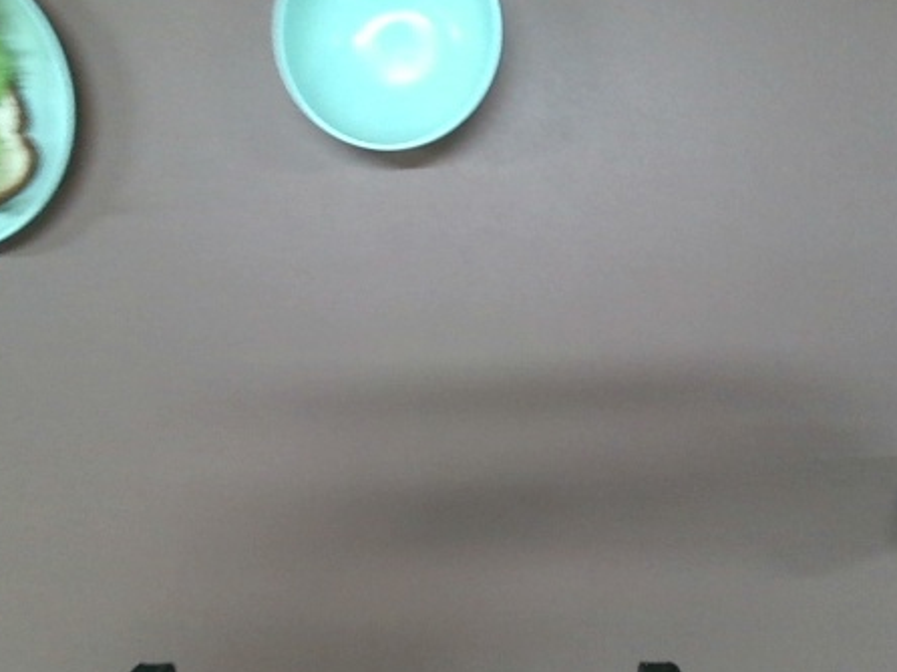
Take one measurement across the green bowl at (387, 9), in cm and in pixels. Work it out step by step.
Physical size ≈ 13.9 cm
Opposite edges: (272, 30), (501, 30)
Size in pixels = 501 - 272 = 229 px
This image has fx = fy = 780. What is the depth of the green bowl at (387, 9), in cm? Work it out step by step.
Depth = focal length * physical size / size in pixels = 780 * 13.9 / 229 = 47.3 cm
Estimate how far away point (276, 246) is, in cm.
54.2
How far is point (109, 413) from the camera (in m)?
0.570
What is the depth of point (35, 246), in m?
0.549
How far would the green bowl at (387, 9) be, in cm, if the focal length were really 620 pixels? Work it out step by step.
Depth = focal length * physical size / size in pixels = 620 * 13.9 / 229 = 37.6 cm
